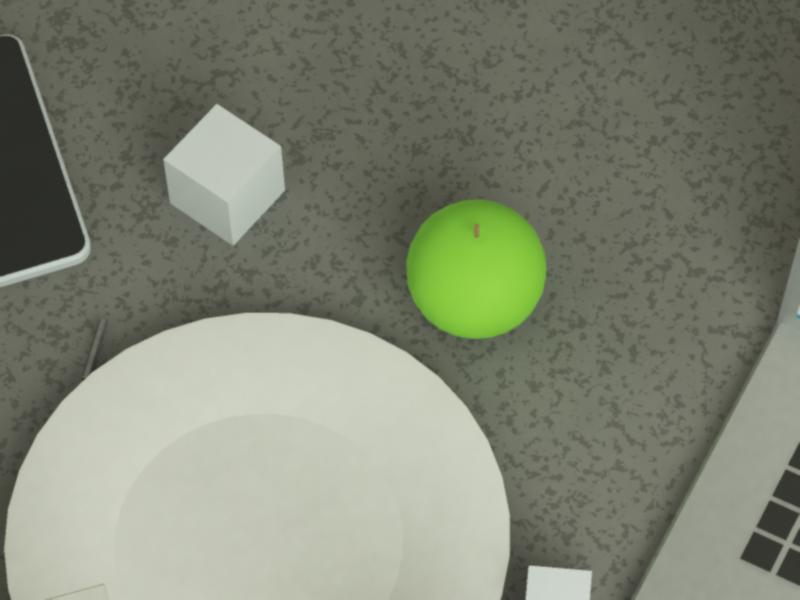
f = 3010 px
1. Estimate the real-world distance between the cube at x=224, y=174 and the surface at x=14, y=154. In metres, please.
0.12 m
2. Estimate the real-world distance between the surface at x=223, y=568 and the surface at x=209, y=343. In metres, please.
0.12 m
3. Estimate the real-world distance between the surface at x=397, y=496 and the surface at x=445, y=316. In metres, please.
0.09 m
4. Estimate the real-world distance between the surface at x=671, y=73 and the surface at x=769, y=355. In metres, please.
0.18 m
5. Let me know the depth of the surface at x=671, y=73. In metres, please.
1.61 m
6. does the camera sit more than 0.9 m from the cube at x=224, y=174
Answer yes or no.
yes
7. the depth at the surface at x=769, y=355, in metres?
1.51 m
